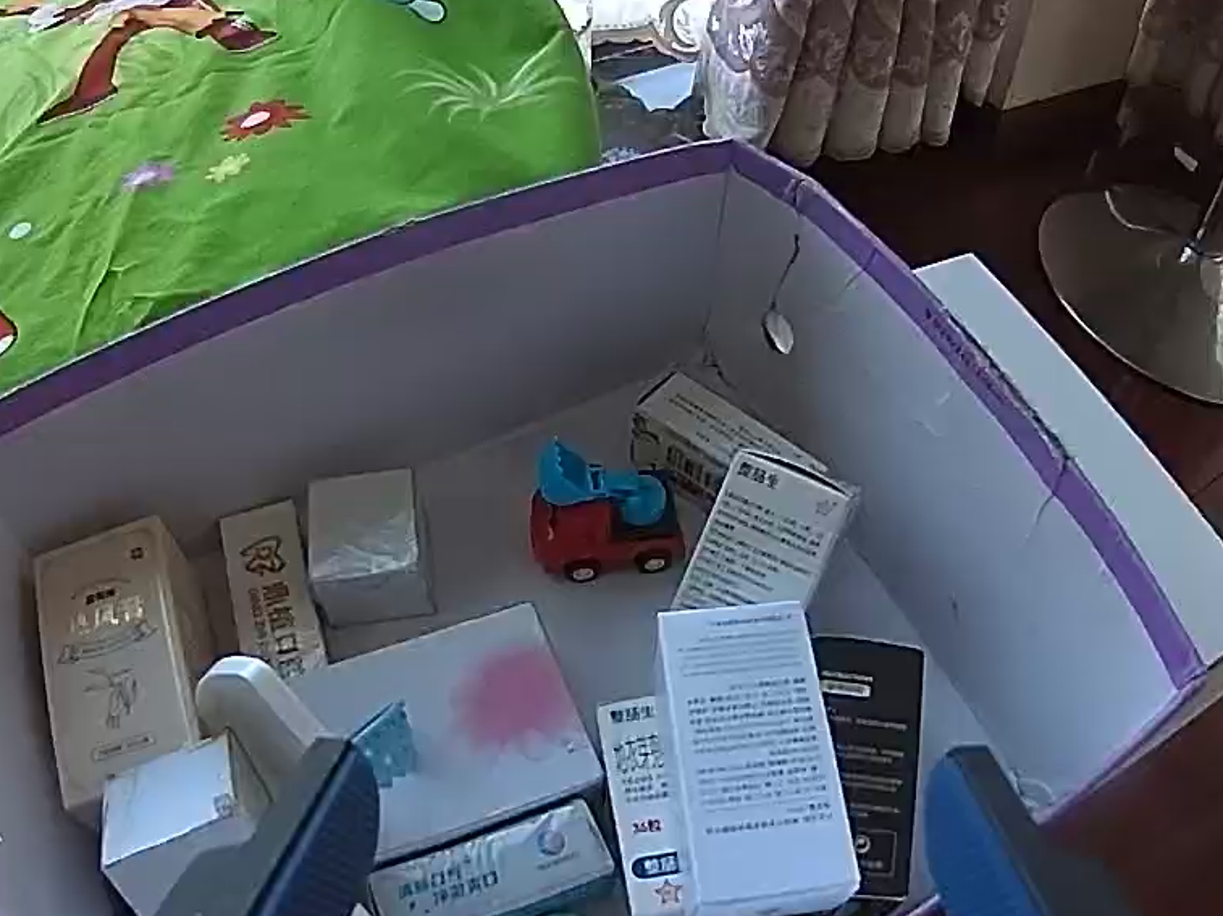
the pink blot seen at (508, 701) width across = 4cm.
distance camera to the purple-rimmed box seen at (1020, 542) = 29cm.
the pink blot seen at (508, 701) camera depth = 30cm.
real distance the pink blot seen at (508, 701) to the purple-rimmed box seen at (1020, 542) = 16cm.
